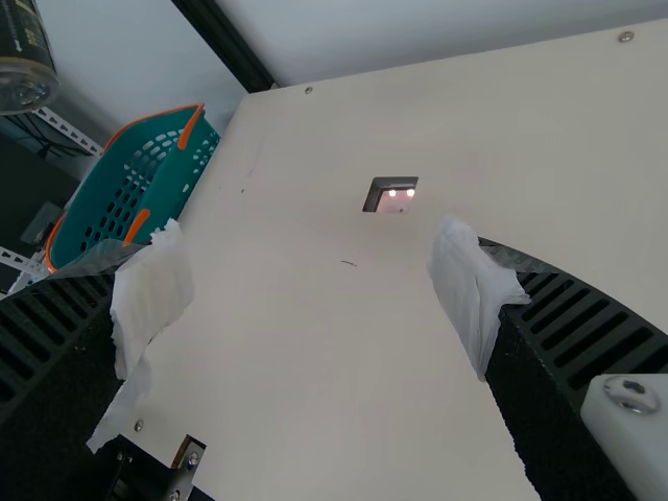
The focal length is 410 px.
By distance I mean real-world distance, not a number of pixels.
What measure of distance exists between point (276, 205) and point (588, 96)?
0.405 m

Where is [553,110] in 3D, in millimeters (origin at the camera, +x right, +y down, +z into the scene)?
(238, -152, 443)

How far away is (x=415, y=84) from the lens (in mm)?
568

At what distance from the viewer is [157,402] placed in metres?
0.537

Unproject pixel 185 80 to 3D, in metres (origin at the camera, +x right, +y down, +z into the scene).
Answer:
(-0.322, -0.363, 0.874)

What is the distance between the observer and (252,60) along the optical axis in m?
0.746

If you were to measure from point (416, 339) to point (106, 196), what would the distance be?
0.713 m

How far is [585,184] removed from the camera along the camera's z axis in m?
0.390

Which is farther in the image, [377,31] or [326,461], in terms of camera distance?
[377,31]

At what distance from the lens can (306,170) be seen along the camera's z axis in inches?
23.64

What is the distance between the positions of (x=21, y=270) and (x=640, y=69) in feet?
4.282

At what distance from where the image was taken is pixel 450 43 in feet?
1.946

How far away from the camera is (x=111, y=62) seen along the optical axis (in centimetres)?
90.2

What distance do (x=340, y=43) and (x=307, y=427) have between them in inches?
22.64

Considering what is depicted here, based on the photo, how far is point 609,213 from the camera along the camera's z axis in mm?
367

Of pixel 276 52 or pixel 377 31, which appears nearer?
pixel 377 31

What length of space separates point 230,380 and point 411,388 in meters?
0.230

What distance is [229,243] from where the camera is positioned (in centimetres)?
61.3

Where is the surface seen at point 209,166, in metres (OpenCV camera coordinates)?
(-0.227, -0.151, 0.738)

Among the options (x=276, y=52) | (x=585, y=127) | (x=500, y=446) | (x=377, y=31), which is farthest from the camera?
(x=276, y=52)

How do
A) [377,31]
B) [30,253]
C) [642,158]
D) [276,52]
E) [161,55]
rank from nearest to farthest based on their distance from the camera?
[642,158] → [377,31] → [276,52] → [161,55] → [30,253]

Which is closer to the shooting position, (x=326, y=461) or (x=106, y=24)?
(x=326, y=461)

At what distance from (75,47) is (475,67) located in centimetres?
87.1
